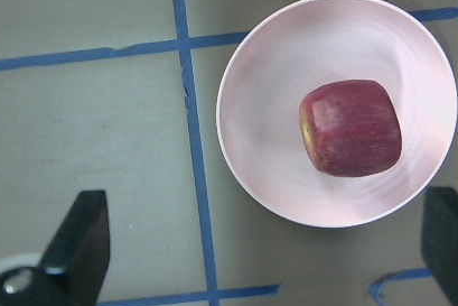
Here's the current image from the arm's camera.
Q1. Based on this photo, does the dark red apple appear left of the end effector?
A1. no

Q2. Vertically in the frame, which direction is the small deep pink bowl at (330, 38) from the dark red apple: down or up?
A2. up

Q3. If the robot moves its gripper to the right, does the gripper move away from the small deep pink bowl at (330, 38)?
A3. no

